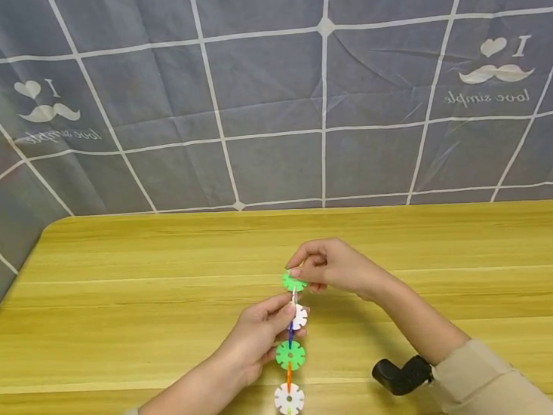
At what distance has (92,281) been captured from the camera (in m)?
0.555

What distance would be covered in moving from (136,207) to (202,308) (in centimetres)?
24.8

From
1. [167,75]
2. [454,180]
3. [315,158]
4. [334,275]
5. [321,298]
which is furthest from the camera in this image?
[454,180]

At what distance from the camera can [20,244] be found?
0.569 meters

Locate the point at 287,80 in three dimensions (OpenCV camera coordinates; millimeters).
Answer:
(15, -196, 484)

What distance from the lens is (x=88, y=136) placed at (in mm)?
513

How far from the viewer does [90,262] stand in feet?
1.912

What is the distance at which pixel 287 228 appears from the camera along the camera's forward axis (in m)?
0.648

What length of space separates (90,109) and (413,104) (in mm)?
467

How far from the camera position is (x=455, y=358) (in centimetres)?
33.6

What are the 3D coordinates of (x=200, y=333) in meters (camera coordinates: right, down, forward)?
(-0.105, 0.193, 0.500)

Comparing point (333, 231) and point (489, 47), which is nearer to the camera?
point (489, 47)

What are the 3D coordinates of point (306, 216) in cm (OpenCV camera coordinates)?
(5.5, 1.8, 66.2)

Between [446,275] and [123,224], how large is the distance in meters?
0.551

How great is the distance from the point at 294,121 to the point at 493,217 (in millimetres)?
407

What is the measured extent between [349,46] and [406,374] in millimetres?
425

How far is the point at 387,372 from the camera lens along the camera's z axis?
1.281 ft

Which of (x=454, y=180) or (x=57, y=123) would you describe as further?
(x=454, y=180)

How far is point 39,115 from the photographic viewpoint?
0.485m

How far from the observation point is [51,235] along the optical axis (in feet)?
2.036

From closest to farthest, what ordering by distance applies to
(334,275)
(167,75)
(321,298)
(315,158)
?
1. (334,275)
2. (167,75)
3. (321,298)
4. (315,158)

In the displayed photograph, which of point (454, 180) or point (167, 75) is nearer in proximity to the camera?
point (167, 75)

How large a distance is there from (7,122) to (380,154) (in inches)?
22.34
